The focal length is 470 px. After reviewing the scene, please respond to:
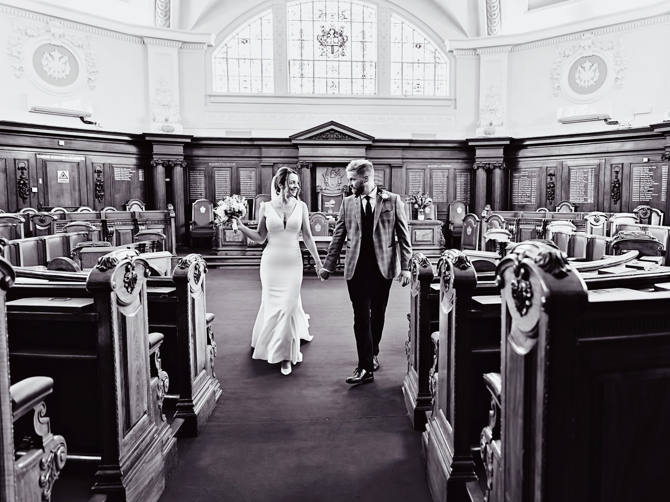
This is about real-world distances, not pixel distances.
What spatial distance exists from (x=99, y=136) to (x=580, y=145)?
1214 cm

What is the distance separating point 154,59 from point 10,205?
528cm

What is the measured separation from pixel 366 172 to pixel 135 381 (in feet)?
6.86

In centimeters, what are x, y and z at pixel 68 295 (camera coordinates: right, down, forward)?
(-121, 20, 212)

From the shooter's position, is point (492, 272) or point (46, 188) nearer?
point (492, 272)

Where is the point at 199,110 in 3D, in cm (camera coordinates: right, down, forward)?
(-380, -395, 1311)

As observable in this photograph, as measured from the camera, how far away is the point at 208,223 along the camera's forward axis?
12.5 m

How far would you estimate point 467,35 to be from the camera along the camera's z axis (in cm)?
1355

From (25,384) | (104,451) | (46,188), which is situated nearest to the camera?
(25,384)

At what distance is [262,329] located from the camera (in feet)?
12.9

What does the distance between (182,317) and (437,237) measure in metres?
9.07

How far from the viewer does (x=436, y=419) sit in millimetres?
2418

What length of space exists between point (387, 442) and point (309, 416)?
0.56m

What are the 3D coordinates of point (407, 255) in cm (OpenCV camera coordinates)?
(55, 3, 355)

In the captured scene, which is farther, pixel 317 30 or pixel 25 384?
pixel 317 30

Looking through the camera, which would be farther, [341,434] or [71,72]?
[71,72]

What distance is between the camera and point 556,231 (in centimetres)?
597

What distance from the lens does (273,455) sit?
8.42 ft

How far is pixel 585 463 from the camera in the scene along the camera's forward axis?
1284 millimetres

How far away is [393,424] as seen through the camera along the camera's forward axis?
9.63 feet

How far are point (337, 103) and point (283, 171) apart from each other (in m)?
10.4

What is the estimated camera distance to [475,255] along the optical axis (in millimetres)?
5660

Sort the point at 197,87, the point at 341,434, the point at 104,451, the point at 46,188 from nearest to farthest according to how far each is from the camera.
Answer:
the point at 104,451 < the point at 341,434 < the point at 46,188 < the point at 197,87
